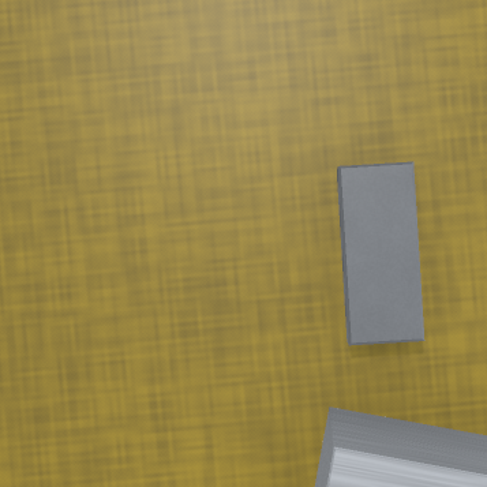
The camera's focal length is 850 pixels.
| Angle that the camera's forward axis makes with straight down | 5° |
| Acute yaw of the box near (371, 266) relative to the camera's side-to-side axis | 87° |
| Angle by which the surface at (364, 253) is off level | 0° |
